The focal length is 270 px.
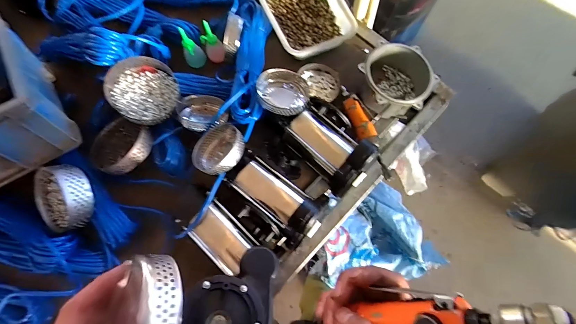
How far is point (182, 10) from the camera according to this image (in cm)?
74.8

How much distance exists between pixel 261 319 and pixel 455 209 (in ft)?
4.962

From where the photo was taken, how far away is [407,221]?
961mm

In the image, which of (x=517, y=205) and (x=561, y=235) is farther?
(x=517, y=205)

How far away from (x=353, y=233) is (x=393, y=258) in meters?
0.172

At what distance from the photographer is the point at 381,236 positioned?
1.068 m

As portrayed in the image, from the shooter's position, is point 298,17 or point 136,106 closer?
point 136,106

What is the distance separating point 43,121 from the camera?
19.24 inches

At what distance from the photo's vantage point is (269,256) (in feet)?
1.304

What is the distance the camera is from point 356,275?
0.227m

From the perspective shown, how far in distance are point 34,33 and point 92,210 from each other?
0.579 m

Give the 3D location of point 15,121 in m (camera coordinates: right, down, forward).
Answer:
(-0.464, -0.069, 0.463)

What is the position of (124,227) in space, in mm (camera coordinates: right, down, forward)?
(-339, 136, 562)

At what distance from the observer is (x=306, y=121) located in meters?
0.608

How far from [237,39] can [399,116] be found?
0.423 meters

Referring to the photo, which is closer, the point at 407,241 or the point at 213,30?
the point at 213,30

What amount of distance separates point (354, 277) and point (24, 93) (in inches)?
22.80

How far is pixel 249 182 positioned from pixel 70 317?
0.341 m

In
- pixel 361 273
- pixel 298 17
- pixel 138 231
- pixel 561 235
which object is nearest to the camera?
pixel 361 273

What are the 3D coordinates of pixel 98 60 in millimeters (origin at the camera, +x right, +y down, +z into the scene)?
(-361, -193, 516)

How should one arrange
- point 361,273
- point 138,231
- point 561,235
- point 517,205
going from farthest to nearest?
point 517,205 → point 561,235 → point 138,231 → point 361,273

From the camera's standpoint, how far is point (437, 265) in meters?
0.986

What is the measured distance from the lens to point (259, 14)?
2.223ft
